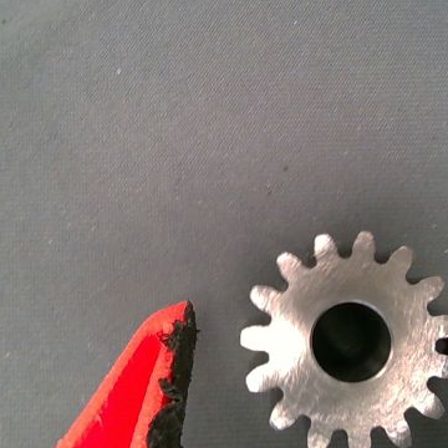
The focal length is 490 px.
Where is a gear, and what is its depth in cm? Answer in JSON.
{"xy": [351, 385], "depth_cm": 8.7}
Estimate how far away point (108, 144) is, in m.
0.12
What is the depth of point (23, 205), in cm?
11.9
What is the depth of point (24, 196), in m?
0.12
